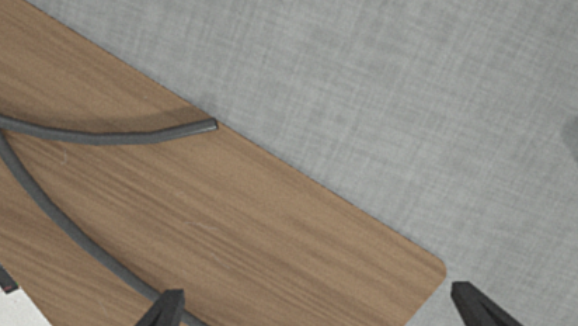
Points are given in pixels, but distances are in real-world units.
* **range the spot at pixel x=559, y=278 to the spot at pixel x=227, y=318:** 16 centimetres
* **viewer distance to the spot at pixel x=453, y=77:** 19 centimetres
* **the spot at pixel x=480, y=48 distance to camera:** 18 centimetres
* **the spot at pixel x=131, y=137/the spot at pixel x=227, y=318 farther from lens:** The spot at pixel x=227, y=318
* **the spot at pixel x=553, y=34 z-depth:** 18 centimetres
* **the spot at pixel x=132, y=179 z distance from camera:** 20 centimetres
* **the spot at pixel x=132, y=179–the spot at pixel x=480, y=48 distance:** 16 centimetres
